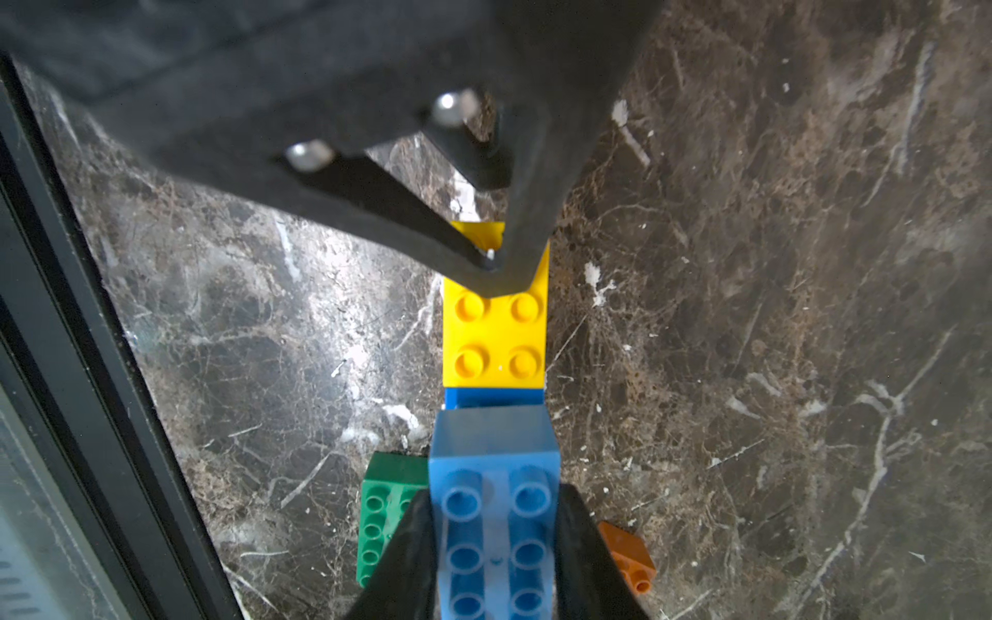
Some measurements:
**In this shot, which object is farther from the gripper's fingertips, the green brick @ [394, 481] or the yellow brick @ [494, 330]?**
the green brick

**I need the gripper to get closer to the blue brick @ [460, 397]. In the image, should it go down or up?**
up

**If the robot moves its gripper to the left, does the gripper head toward the blue brick @ [460, 397]?**
yes

**Relative to the camera, is the green brick @ [394, 481] closer or farther than the blue brick @ [460, 397]?**
farther

